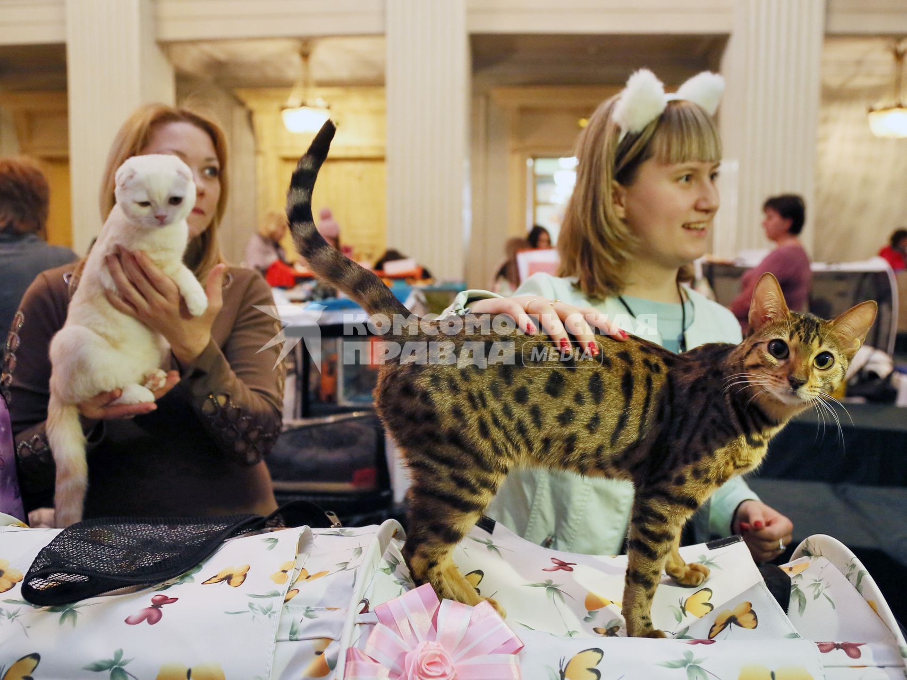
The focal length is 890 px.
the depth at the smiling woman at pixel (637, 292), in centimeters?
Estimated at 132.2 centimeters.
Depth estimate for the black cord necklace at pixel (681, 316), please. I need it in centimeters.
Looks like 132.6 centimeters.
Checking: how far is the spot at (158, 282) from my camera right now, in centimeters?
102.6 centimeters or so.
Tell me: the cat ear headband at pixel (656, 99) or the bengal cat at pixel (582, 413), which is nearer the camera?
The bengal cat, I think.
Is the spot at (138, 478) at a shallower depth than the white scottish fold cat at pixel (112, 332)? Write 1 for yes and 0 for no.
0
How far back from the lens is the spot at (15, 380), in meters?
Estimated at 1.151 meters.
